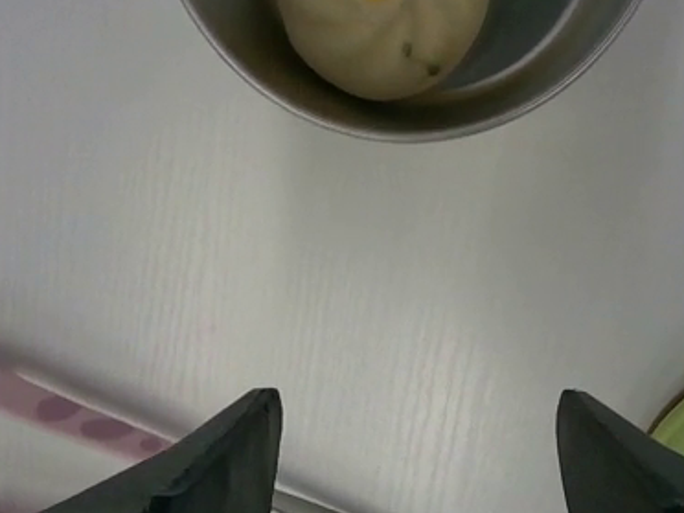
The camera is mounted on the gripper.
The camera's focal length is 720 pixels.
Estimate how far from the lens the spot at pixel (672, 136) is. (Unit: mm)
216 mm

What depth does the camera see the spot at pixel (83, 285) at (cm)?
26.6 cm

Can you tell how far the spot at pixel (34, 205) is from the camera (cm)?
26.2 cm

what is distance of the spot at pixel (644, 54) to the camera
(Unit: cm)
21.2 cm

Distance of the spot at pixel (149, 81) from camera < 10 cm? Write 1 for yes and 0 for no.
0

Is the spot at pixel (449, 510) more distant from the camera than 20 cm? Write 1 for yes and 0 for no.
1

